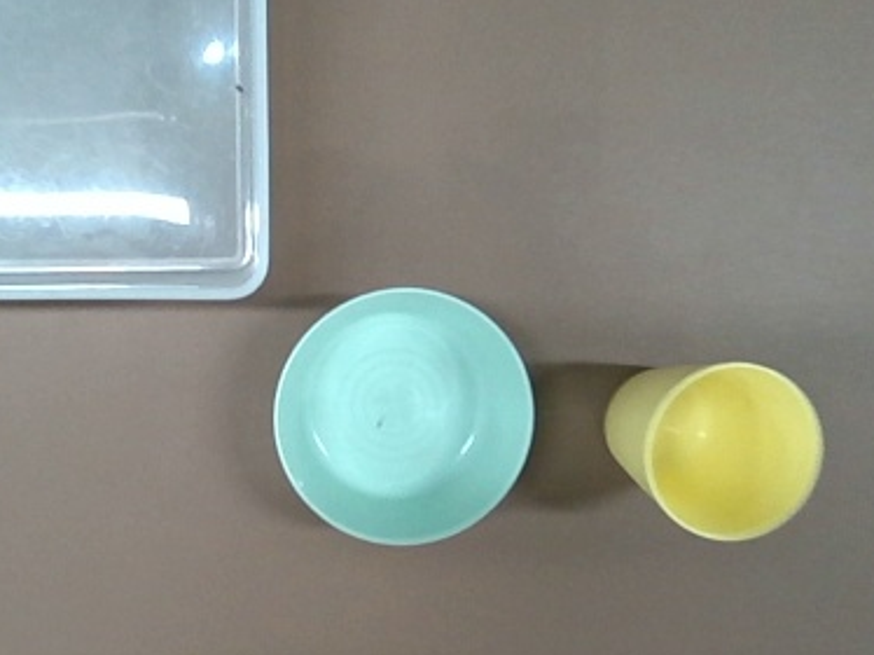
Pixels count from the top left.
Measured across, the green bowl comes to 12.2 centimeters.
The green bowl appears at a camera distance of 45.6 centimeters.
